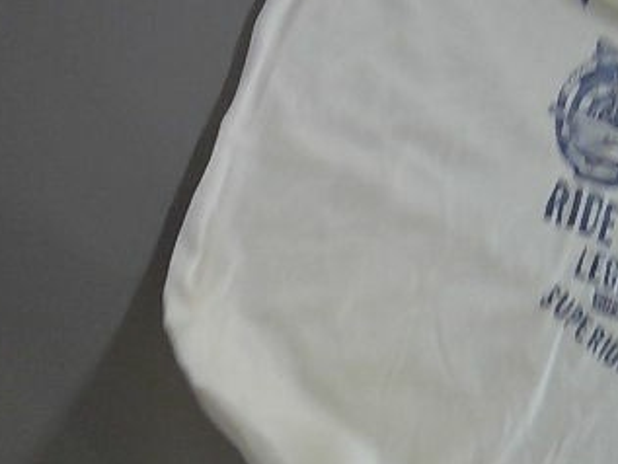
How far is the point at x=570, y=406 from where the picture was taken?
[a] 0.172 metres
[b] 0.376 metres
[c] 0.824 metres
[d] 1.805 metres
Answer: [b]
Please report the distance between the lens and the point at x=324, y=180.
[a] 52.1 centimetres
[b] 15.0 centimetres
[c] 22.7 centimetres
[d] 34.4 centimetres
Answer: [d]
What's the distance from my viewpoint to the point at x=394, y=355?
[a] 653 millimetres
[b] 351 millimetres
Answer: [b]
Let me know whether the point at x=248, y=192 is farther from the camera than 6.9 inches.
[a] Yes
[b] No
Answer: [a]
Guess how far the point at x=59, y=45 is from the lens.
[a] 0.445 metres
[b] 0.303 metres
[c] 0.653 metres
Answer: [b]
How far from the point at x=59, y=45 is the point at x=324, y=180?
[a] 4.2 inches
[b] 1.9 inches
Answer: [a]
